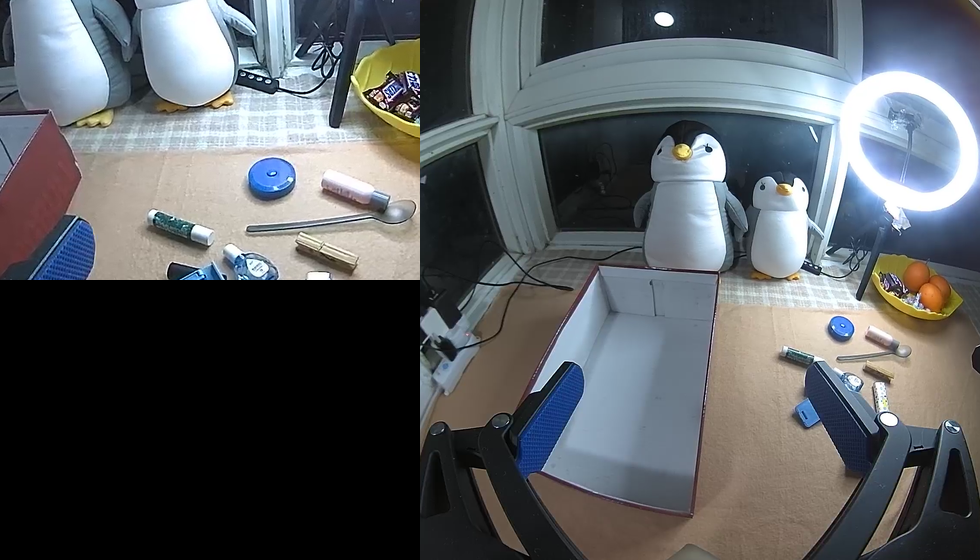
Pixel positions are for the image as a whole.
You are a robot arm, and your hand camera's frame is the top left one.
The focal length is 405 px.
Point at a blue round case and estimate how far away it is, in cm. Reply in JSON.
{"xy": [272, 177], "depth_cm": 41.5}
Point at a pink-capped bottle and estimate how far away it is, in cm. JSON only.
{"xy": [353, 189], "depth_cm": 38.7}
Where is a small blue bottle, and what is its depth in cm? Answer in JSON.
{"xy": [254, 268], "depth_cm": 32.4}
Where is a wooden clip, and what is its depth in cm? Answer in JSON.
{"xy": [326, 252], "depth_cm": 33.6}
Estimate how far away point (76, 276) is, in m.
0.095
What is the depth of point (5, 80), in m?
0.631
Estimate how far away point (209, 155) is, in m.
0.465
